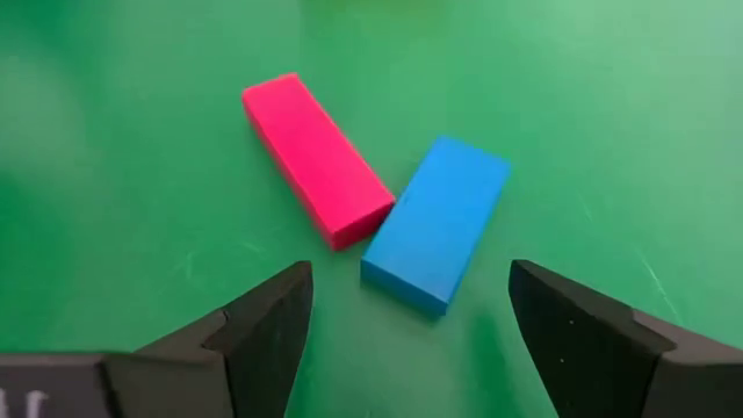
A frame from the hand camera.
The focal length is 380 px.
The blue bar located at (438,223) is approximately 1.1 inches in width.
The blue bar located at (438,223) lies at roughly 4.8 inches from the camera.
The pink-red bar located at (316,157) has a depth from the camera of 5.3 inches.
